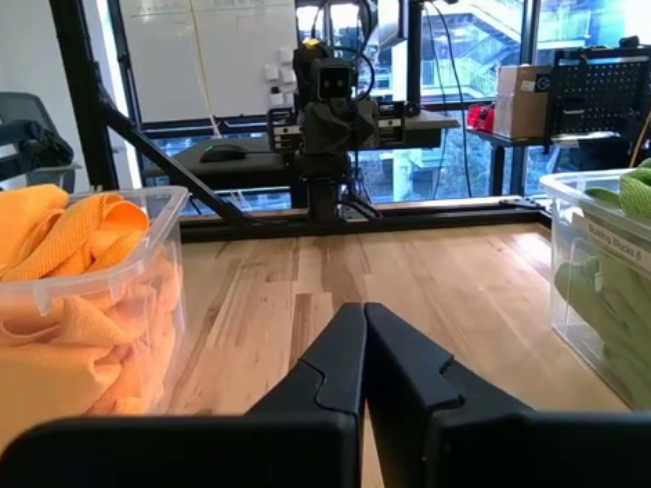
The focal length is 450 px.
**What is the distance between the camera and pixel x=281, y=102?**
328.9 cm

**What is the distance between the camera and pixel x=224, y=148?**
121.0 cm

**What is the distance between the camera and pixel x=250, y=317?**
50.7 cm

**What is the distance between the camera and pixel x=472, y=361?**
40.5 cm

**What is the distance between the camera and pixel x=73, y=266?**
30.1 cm

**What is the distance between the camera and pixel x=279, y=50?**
315.6 cm

